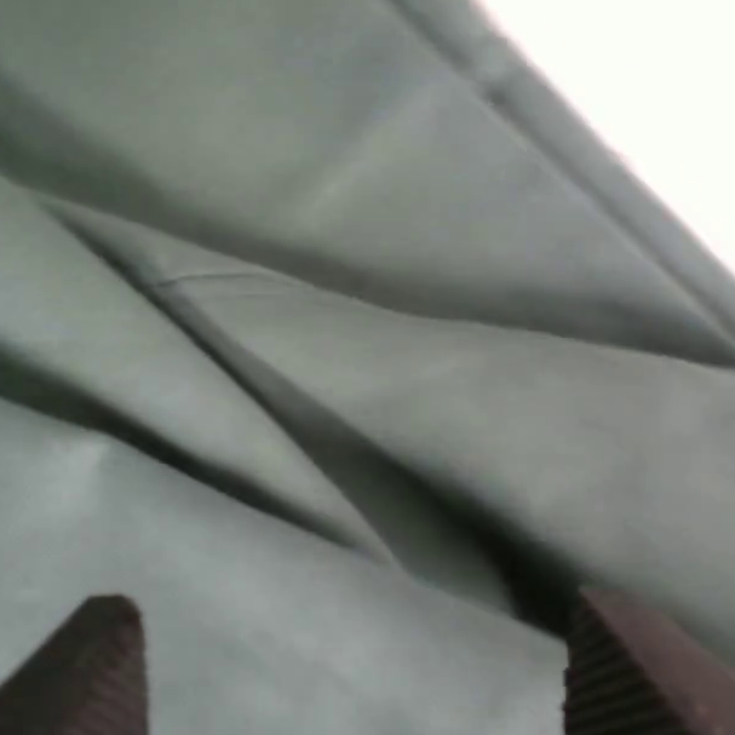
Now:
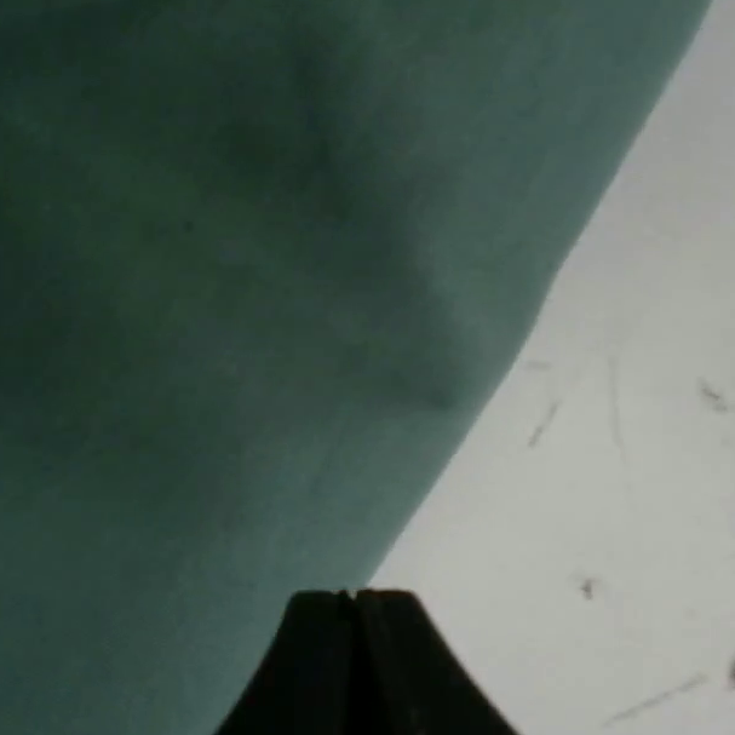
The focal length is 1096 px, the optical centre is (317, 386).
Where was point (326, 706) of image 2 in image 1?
on the gripper
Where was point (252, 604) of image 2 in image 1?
out of view
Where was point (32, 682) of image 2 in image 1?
out of view
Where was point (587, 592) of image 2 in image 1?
out of view
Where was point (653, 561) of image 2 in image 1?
out of view
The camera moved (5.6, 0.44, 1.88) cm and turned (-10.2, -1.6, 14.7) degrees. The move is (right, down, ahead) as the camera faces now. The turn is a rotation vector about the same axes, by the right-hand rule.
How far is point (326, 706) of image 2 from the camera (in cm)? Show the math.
Same point in image 1: it moves with the camera, so can't triangulate
Depth ~ 9.0 cm
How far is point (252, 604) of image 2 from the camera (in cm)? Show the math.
Same point in image 1: out of view, so can't triangulate
Depth ~ 17.9 cm
